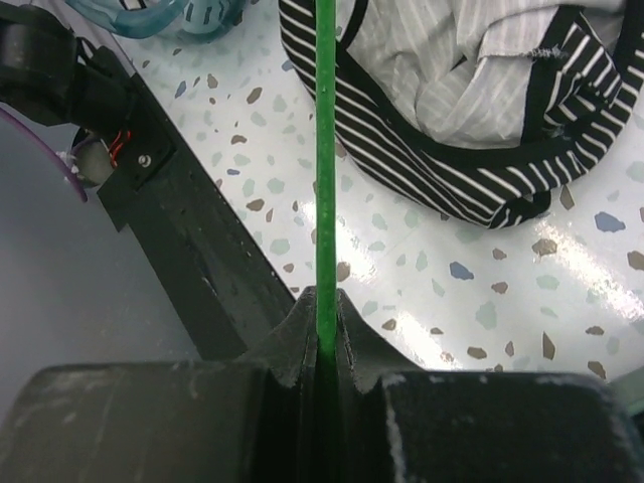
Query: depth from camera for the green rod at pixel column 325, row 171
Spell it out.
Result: Ten centimetres.
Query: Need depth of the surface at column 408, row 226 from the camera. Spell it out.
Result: Thirty-two centimetres.
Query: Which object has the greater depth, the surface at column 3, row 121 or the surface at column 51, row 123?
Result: The surface at column 3, row 121.
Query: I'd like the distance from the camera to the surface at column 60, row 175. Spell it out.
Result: Fifty centimetres.
